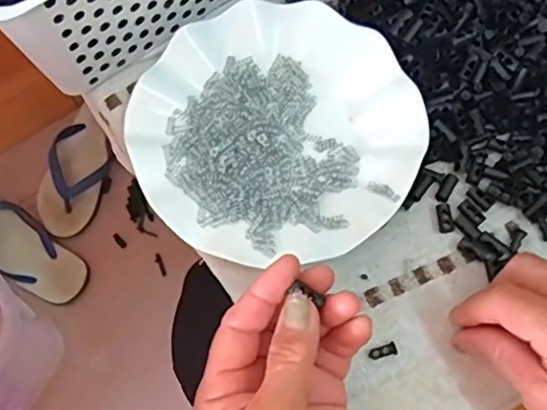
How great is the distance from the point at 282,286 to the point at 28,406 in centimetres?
66.9

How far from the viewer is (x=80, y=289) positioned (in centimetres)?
87.5

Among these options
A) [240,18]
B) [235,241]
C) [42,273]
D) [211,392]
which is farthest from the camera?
[42,273]

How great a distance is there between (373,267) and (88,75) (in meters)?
0.229

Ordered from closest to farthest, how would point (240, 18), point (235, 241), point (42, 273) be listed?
point (235, 241) → point (240, 18) → point (42, 273)

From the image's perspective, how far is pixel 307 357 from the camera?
28.4cm

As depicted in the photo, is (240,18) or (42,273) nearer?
(240,18)

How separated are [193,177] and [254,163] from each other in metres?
0.041

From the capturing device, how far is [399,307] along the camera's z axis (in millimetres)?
376

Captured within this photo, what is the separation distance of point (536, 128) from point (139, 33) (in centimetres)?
27.1

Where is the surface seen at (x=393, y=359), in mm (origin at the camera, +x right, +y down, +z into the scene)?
(73, 94, 365)

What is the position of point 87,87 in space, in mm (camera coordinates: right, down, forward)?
(-127, -80, 415)

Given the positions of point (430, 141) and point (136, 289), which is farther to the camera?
point (136, 289)

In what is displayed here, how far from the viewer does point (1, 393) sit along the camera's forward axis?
820 mm

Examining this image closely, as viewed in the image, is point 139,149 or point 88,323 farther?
point 88,323

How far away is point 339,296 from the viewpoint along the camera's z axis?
29.7 cm

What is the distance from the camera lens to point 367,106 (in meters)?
0.410

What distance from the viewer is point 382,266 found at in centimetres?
38.3

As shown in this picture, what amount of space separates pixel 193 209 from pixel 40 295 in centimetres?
57.2

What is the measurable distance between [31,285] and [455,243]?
66.8cm

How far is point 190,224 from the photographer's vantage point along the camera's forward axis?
375mm

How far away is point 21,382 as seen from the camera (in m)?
0.829

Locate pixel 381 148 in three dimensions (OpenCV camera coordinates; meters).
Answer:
(0.070, -0.037, 0.396)
